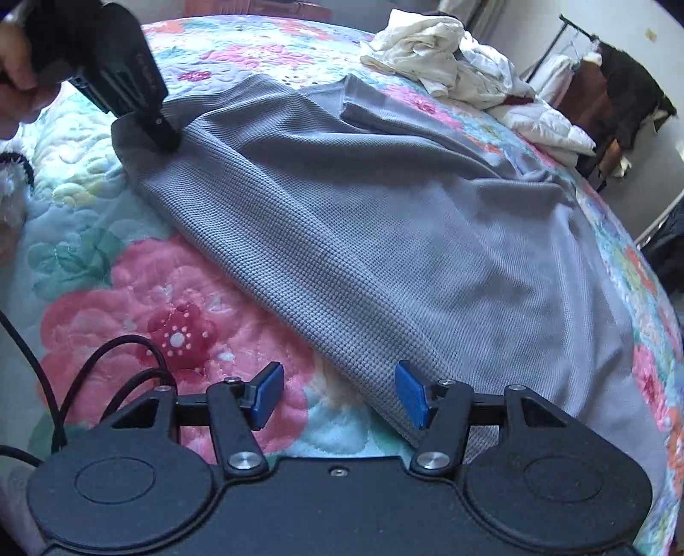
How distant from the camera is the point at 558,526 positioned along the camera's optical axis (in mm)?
32

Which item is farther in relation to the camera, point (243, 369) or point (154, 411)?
point (243, 369)

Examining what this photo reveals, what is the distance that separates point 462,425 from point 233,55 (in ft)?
1.794

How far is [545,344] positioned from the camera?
24.3cm

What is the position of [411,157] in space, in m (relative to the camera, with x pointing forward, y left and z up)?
(0.289, -0.073, 0.138)

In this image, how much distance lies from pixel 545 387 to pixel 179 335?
0.272 m

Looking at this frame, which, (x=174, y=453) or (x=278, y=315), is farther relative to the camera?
(x=278, y=315)

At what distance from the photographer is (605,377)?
233 mm

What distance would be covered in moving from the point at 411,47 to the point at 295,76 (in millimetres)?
354

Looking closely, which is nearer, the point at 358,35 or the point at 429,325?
the point at 429,325

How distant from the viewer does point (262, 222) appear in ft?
0.623

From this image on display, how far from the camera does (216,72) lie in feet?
1.077

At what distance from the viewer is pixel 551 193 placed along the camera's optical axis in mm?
379

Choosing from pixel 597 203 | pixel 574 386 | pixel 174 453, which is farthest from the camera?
pixel 597 203

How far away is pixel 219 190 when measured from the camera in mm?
197

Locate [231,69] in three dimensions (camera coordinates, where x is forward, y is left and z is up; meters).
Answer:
(0.341, 0.148, 0.315)

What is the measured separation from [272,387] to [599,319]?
0.337 metres

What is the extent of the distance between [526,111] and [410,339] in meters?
0.778

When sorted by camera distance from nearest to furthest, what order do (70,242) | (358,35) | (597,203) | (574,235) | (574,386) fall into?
1. (70,242)
2. (574,386)
3. (574,235)
4. (597,203)
5. (358,35)

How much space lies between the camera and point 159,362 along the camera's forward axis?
146 mm

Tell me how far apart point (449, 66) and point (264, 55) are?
41.9cm

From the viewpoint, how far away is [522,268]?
285mm

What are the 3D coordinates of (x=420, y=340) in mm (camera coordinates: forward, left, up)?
(162, -43, -23)
